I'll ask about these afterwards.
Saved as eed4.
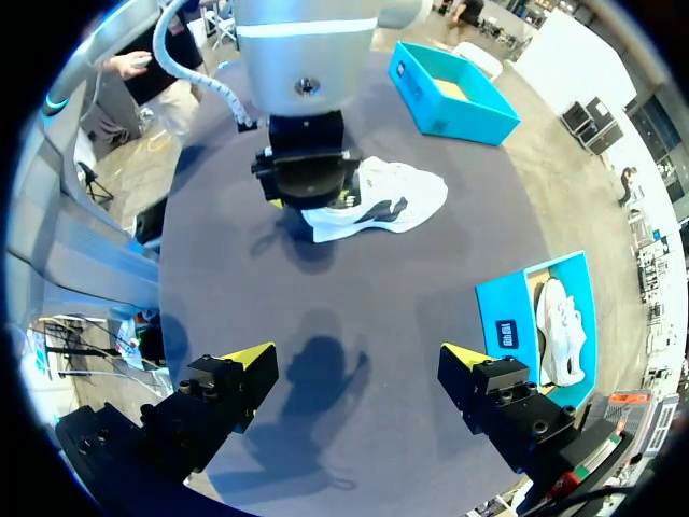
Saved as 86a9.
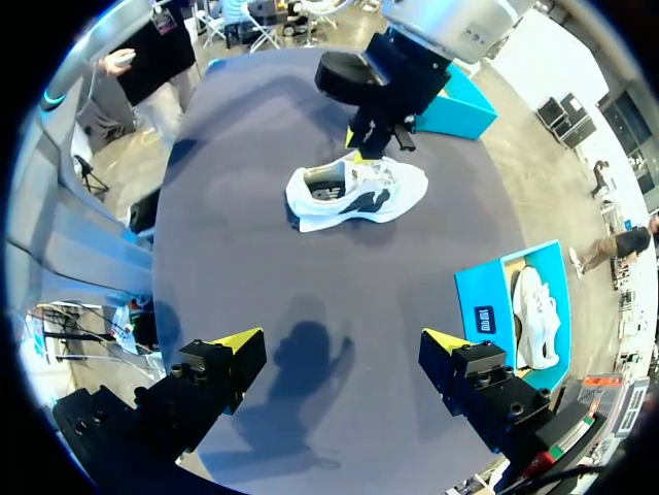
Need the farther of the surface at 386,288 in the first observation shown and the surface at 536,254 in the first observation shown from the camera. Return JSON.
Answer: {"answer": "surface at 536,254 in the first observation shown"}
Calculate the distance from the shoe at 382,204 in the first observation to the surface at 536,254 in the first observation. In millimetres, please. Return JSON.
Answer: {"answer_mm": 478}
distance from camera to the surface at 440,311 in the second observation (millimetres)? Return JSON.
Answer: {"answer_mm": 403}
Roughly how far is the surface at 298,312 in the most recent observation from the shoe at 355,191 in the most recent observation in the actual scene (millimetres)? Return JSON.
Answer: {"answer_mm": 226}
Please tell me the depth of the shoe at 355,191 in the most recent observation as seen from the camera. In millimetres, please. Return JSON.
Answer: {"answer_mm": 330}
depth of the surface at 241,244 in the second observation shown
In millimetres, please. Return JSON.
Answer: {"answer_mm": 375}
